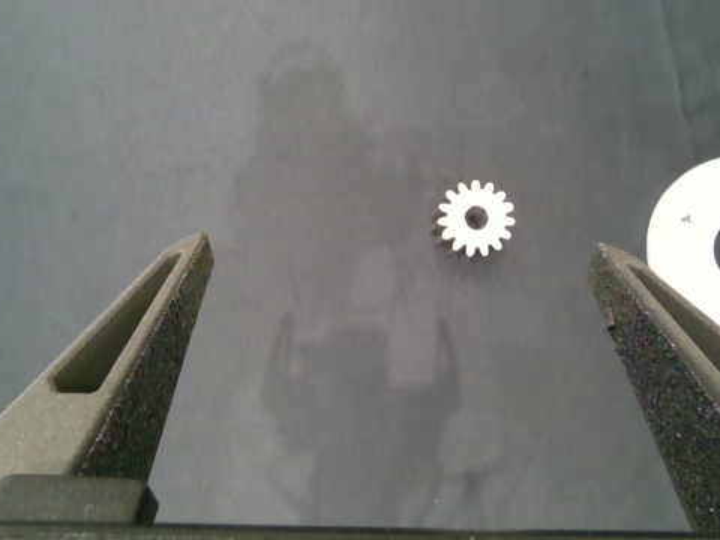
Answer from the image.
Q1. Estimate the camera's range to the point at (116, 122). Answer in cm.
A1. Approx. 35 centimetres

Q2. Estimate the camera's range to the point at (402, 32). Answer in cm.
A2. Approx. 36 centimetres

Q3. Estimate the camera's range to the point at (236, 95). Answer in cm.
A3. Approx. 35 centimetres

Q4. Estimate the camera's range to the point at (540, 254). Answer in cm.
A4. Approx. 35 centimetres

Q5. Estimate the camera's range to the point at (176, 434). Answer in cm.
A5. Approx. 33 centimetres

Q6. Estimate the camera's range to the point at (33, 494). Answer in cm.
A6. Approx. 6 centimetres

